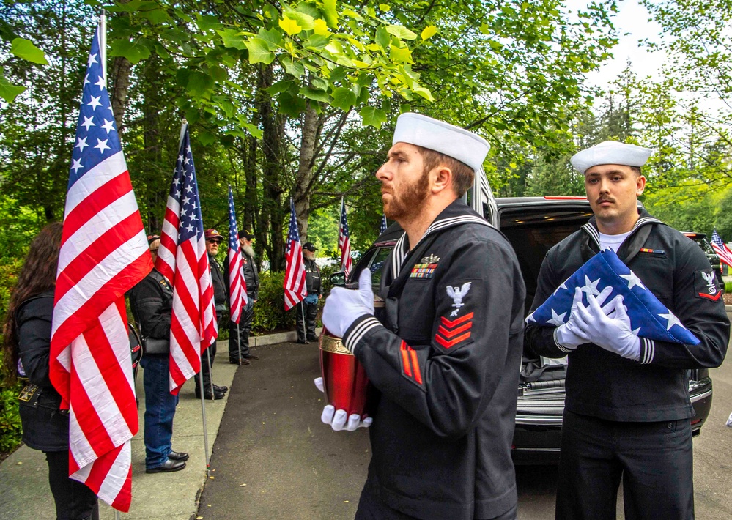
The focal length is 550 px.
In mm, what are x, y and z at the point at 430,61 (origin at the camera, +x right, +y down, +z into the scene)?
(1313, -4052, 11219)

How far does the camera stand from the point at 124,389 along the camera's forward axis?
308 cm

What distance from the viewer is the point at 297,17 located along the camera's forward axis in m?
3.15

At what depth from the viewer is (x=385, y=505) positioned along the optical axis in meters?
1.72

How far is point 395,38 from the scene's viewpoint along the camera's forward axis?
3.47 metres

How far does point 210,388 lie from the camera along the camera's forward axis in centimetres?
712

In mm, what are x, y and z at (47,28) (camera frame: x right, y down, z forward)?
(-5647, -4105, 9781)

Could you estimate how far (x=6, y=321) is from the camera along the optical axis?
10.1 ft

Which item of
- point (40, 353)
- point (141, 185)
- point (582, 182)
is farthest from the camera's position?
point (582, 182)

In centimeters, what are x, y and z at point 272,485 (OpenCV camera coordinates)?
(-78, 187, 457)

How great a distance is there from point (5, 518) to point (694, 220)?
154 feet

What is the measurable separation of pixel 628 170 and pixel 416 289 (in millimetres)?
1586

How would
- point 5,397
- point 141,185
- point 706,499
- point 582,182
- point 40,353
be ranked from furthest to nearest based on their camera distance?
point 582,182 > point 141,185 > point 5,397 > point 706,499 > point 40,353

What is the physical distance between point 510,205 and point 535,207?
25 centimetres

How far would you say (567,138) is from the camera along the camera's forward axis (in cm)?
1307

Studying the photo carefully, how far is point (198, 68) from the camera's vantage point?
4.27 m

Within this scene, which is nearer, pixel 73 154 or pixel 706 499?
pixel 73 154

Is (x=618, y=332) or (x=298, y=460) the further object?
(x=298, y=460)

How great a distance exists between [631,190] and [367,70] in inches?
67.2

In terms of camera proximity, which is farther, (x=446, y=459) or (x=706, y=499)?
(x=706, y=499)

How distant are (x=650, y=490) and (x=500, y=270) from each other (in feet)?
4.56

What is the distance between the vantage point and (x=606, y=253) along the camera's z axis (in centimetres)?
222

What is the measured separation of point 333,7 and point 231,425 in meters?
4.56
